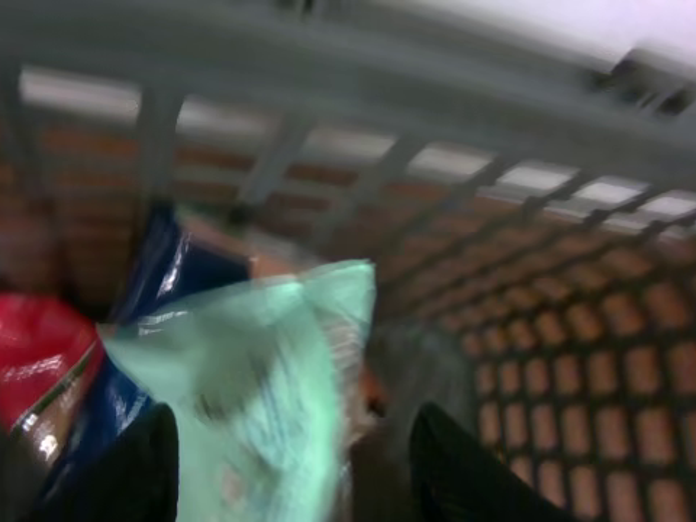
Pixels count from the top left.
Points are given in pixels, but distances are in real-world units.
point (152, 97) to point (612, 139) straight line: 13.6 centimetres
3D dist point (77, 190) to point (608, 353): 28.9 centimetres
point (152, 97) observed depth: 12.0 centimetres
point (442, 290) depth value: 30.0 centimetres
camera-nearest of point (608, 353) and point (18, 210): point (18, 210)
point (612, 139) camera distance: 15.1 centimetres
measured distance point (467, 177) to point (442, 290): 14.1 centimetres
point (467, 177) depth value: 16.9 centimetres
